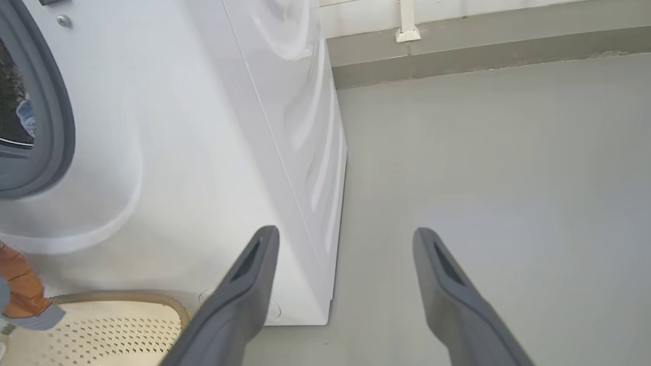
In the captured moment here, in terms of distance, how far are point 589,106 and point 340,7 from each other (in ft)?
1.986

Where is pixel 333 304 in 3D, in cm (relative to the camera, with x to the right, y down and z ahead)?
(1.1, 16.1, 45.2)

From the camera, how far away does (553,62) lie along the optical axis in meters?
0.741

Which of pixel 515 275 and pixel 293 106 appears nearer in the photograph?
pixel 293 106

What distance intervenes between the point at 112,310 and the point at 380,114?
1.910 ft

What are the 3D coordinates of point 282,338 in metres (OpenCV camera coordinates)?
(-0.054, 0.198, 0.436)

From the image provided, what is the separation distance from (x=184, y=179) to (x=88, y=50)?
102mm

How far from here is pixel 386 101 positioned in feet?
2.530

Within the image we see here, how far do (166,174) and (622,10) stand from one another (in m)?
1.028

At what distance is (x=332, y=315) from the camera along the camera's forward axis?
1.447ft

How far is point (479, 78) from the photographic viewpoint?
0.757m

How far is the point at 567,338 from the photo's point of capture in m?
0.355

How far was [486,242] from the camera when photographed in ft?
1.527

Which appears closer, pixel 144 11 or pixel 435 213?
pixel 144 11

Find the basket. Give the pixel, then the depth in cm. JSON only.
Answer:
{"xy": [101, 347], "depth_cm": 47.1}

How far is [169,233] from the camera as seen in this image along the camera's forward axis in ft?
1.016

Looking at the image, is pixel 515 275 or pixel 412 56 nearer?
pixel 515 275

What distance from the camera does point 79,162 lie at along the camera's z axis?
288 millimetres
